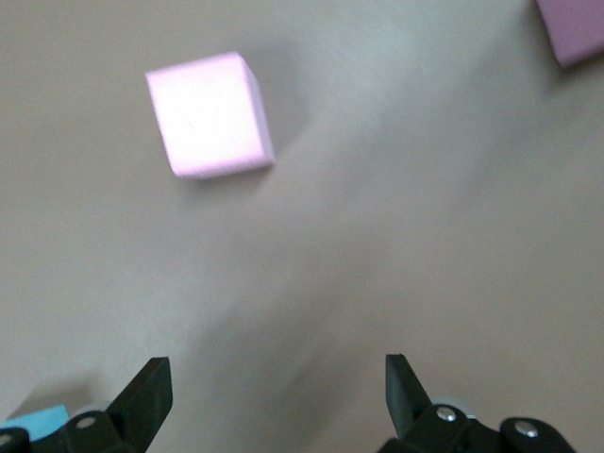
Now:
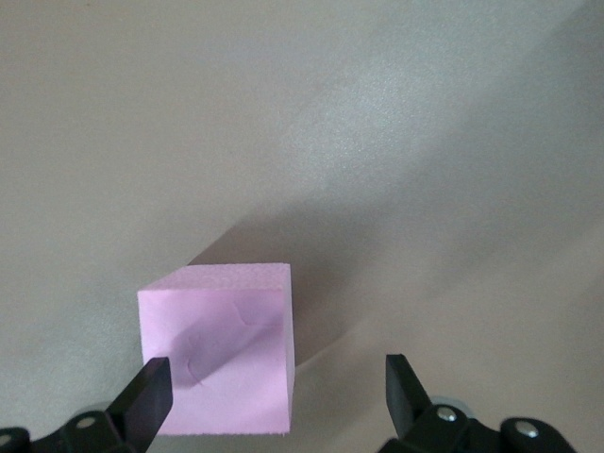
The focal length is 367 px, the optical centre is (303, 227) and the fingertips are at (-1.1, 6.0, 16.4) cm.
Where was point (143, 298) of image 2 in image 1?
[153, 81]
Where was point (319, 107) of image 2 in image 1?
out of view
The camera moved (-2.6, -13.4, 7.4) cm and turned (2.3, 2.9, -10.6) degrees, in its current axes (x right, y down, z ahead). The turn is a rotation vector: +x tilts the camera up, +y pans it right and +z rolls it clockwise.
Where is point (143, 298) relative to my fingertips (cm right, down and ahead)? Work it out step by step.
Match in image 1: (153, 81)
Lens distortion: small
With the camera's turn undone = (153, 81) rotated by (-2.3, -2.9, 10.6) degrees = (162, 68)
Disparity in y = 68 − 298 = -230 px
Pixels from centre = 68 − 227 = -159 px
Depth = (focal length × move down − pixels from centre × move ahead) / disparity = (367 × (-13.4) − (-159) × 7.4) / (-230) = (-4917.8 − (-1176.6)) / (-230) = -3741.2 / (-230) = 16.3 cm
Right of the camera = (x − centre x) × depth / focal length = (143 − 303) × 16.3 / 367 = -7.1 cm
Down from the camera = (y − centre y) × depth / focal length = (298 − 227) × 16.3 / 367 = 3.2 cm
Offset = (right, down, depth) − fingertips = (-7.1, 3.2, 16.3) − (-1.1, 6.0, 16.4) = (-6.0, -2.8, -0.1) cm
Between the fingers? no
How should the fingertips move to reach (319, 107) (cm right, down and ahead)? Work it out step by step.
Match in image 1: out of view, so can't triangulate
Depth ≈ 20.0 cm
Right of the camera = (x − centre x) × depth / focal length = (319 − 303) × 20.0 / 367 = 0.9 cm
Down from the camera = (y − centre y) × depth / focal length = (107 − 227) × 20.0 / 367 = -6.5 cm
Offset = (right, down, depth) − fingertips = (0.9, -6.5, 20.0) − (-1.1, 6.0, 16.4) = (2.0, -12.5, 3.6) cm
Between the fingers? no
